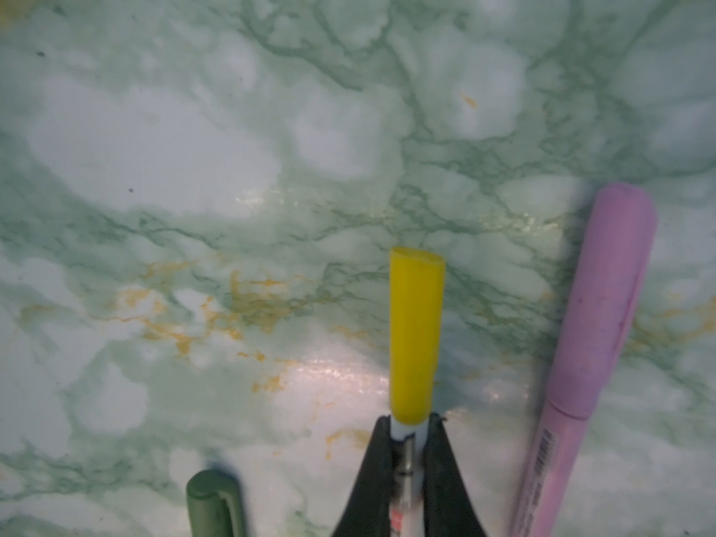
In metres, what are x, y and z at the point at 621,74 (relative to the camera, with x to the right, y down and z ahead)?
(0.063, -0.044, 0.062)

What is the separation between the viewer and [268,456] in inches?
4.90

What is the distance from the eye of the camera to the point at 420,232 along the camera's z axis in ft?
0.280

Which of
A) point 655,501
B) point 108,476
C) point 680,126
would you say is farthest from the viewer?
point 108,476

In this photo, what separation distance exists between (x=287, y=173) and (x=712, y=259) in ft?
0.391

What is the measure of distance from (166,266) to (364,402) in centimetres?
8.1

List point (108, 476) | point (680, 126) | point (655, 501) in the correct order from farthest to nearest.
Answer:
point (108, 476), point (655, 501), point (680, 126)

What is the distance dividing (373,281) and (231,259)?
0.048 meters

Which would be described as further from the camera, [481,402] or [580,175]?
[481,402]

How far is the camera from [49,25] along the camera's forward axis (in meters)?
0.100

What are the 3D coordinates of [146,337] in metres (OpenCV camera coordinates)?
(-0.076, 0.023, 0.124)

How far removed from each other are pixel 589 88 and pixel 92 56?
138 millimetres

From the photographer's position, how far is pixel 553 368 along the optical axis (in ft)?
0.261

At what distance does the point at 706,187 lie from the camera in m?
0.062

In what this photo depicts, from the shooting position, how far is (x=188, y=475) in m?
0.138

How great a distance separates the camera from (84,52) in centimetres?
9.9

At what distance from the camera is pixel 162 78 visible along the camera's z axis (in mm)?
95

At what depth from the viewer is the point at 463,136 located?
76 mm

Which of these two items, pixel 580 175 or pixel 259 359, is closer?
pixel 580 175

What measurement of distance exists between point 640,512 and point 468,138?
129 millimetres

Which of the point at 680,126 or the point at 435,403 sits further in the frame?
the point at 435,403

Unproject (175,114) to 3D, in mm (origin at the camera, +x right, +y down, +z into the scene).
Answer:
(-53, -43, 97)

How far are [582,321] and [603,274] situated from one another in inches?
0.50
